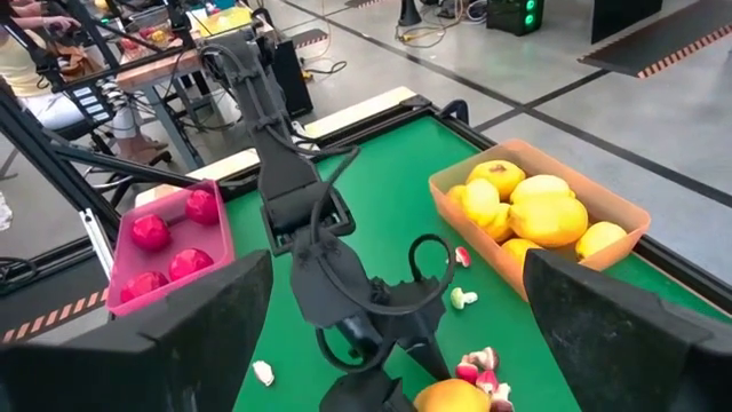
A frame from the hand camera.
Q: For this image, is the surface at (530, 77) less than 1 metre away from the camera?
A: No.
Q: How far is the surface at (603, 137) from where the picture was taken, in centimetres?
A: Depth: 209.5 centimetres.
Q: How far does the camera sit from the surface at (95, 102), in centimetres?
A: Estimated at 199.6 centimetres.
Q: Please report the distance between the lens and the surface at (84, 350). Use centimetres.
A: It's about 4.7 centimetres away.
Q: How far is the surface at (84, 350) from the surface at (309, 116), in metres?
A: I'd say 3.058 metres.
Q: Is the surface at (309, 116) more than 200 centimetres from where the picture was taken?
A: Yes.
